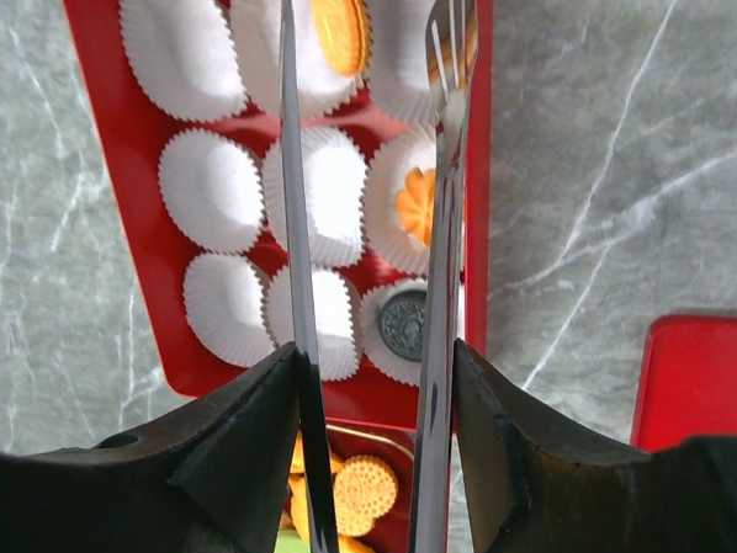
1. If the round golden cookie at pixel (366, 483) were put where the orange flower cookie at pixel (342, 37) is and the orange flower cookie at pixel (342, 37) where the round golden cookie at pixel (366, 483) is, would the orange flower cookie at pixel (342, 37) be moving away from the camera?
yes
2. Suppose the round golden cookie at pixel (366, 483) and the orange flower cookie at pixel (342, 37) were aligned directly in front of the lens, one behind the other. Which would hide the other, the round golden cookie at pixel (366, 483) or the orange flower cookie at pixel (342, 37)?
the orange flower cookie
